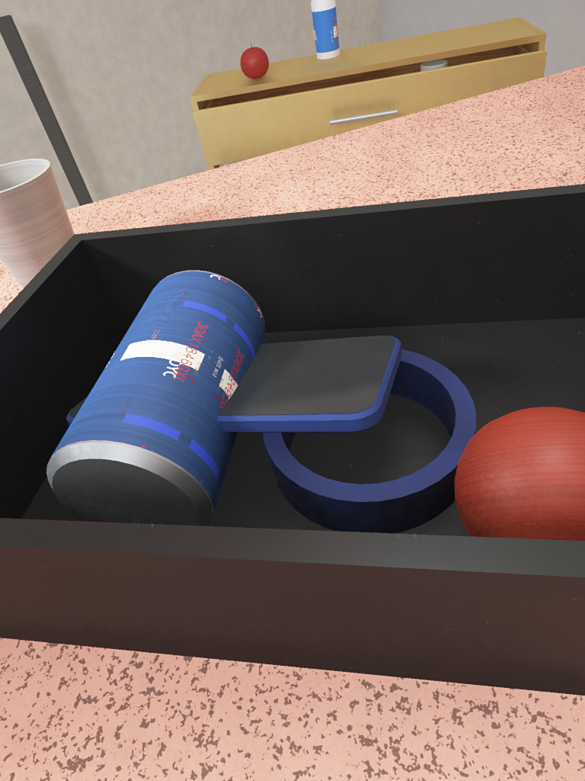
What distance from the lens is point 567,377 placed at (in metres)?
0.25

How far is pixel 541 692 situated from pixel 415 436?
0.362ft

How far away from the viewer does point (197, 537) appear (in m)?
0.14

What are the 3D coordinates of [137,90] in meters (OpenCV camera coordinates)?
(-0.812, -1.571, 2.692)

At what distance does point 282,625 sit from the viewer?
0.16 m

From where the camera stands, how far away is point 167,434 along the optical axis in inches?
7.36

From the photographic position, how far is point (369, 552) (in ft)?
0.41

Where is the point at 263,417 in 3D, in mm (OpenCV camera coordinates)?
(-11, 11, 202)

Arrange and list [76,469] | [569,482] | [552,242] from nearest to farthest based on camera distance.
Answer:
[569,482], [76,469], [552,242]

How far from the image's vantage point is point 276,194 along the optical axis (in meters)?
0.49

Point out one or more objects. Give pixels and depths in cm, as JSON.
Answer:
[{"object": "cup", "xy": [30, 217], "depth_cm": 36.0}, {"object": "can", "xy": [161, 409], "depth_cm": 19.3}]

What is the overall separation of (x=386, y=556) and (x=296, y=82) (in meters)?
1.44

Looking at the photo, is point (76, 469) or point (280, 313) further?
point (280, 313)

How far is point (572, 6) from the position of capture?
2677 mm

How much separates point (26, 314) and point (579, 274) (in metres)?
0.28

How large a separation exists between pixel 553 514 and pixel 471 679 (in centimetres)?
6.2

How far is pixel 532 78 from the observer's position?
46.89 inches

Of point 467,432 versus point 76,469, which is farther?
point 467,432
